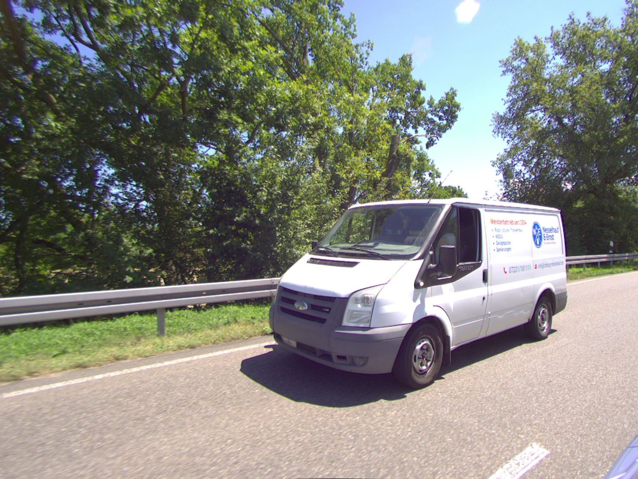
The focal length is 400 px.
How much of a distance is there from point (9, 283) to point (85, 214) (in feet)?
11.6

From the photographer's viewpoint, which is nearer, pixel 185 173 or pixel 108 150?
pixel 108 150

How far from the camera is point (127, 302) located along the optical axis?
5647mm

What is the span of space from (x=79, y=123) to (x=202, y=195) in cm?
308

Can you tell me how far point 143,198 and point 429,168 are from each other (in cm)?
2348

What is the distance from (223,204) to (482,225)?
6956mm

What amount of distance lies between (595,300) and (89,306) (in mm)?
10121

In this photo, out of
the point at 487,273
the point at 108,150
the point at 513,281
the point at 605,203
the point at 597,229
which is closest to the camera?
the point at 487,273

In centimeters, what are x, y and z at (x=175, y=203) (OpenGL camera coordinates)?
(-418, 101, -1176)

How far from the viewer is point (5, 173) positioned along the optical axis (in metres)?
11.1

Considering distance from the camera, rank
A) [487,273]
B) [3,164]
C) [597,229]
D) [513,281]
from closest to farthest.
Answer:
[487,273] → [513,281] → [3,164] → [597,229]

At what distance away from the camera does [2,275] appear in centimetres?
1125

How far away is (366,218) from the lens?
5.64 meters

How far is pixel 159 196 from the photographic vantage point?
10.5 metres

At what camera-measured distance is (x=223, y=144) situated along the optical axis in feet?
34.4

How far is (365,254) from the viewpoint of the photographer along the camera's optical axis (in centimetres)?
459

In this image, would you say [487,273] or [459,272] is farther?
[487,273]

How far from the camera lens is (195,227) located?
11.0m

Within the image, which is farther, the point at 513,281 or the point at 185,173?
the point at 185,173

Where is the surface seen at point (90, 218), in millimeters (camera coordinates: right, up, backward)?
(-5488, 482, -9787)

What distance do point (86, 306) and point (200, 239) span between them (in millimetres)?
4112

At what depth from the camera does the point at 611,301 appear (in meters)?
8.84

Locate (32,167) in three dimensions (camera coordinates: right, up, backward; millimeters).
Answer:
(-6337, 1551, -9049)
